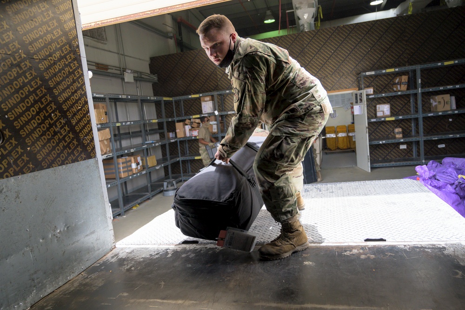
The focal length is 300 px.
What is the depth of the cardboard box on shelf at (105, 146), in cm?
520.3
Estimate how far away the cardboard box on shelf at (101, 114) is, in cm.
515.6
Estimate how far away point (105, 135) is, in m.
5.129
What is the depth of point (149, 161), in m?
6.781
